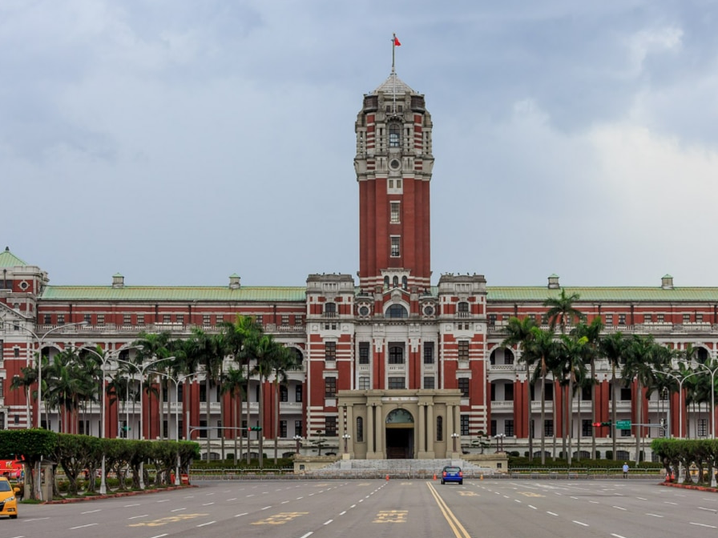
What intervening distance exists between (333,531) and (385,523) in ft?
14.3

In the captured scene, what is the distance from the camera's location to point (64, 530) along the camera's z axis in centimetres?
4224

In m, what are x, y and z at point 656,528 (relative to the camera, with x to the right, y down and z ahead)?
(9.60, 8.39, 40.70)

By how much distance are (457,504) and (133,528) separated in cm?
2103

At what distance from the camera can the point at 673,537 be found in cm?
3674

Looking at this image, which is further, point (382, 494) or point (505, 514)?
point (382, 494)

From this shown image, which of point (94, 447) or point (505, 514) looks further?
point (94, 447)

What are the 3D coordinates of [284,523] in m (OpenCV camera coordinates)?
(-2.63, 8.97, 44.71)

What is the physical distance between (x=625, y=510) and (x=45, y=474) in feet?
107

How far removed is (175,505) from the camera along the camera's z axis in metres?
62.8

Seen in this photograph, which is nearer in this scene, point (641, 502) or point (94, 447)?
point (641, 502)

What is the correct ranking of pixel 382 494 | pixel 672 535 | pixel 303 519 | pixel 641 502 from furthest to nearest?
pixel 382 494 → pixel 641 502 → pixel 303 519 → pixel 672 535

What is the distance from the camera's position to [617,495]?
72.1 m

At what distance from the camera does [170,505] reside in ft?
206

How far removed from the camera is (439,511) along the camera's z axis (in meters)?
53.0

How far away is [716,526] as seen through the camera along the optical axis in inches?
1657

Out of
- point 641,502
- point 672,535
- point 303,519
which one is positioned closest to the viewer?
point 672,535

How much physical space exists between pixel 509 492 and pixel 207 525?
122 feet

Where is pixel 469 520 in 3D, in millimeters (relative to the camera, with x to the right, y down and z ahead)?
(4023, 9133, 45915)

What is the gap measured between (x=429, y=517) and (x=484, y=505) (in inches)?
455

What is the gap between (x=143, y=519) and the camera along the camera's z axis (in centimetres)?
4820

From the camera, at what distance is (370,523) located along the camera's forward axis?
44038mm

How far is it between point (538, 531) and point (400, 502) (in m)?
23.0
